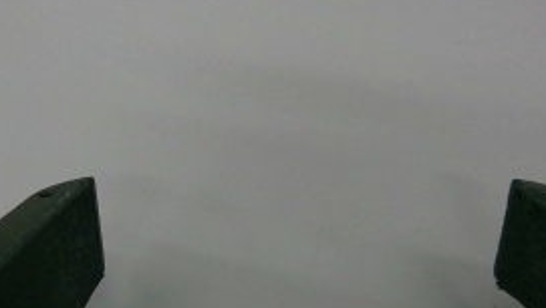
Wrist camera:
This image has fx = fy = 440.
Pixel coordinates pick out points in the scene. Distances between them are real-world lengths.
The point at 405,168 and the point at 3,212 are 4.4 in apart.
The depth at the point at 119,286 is 4.1 in.
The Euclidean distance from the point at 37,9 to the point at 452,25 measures 6.0 in.
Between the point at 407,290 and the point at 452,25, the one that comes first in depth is the point at 407,290.
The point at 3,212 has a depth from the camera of 4.4 in.
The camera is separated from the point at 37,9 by 6.3 in.
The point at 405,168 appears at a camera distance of 5.0 in.
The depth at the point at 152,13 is 6.3 in.
